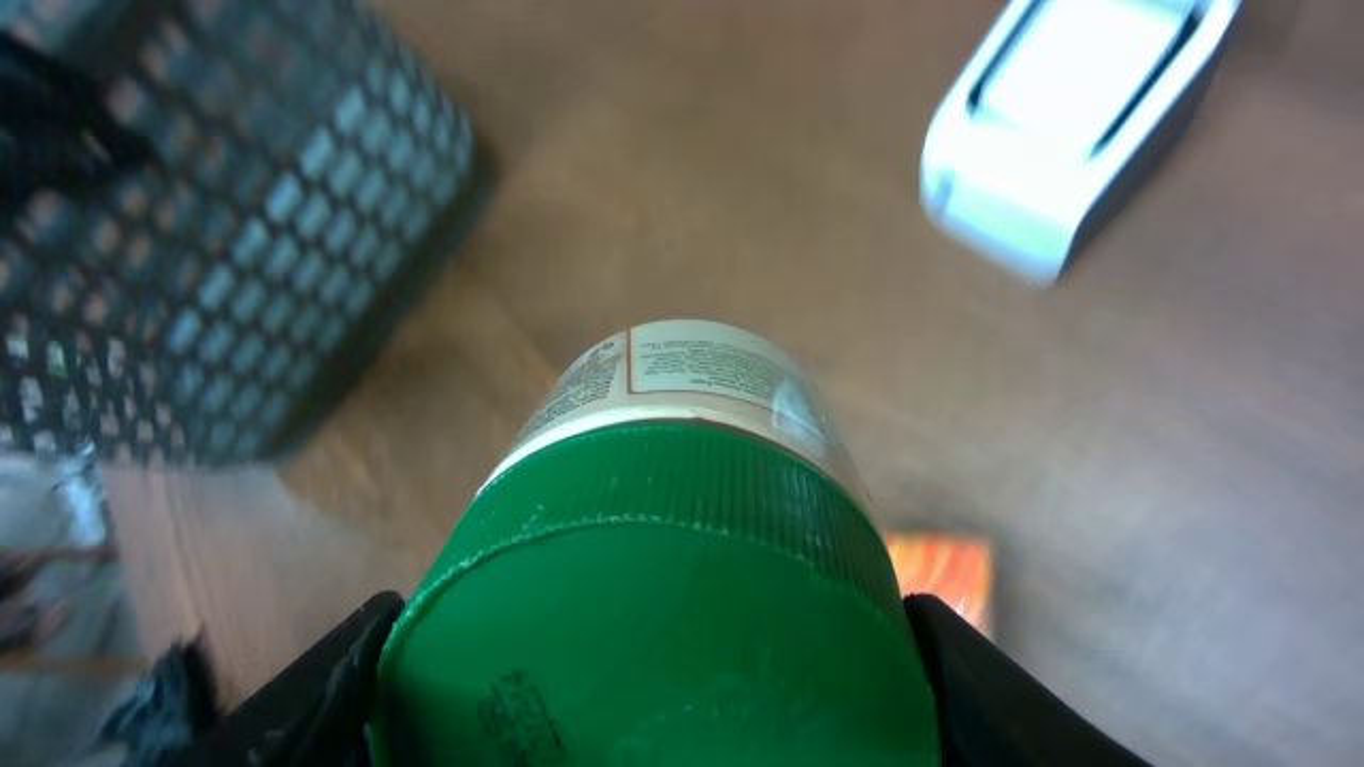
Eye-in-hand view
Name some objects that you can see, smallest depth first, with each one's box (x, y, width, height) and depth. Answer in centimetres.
- orange box: [887, 535, 106, 100], 30.8 cm
- white plastic device: [921, 0, 319, 285], 31.1 cm
- gray plastic basket: [0, 0, 480, 464], 45.4 cm

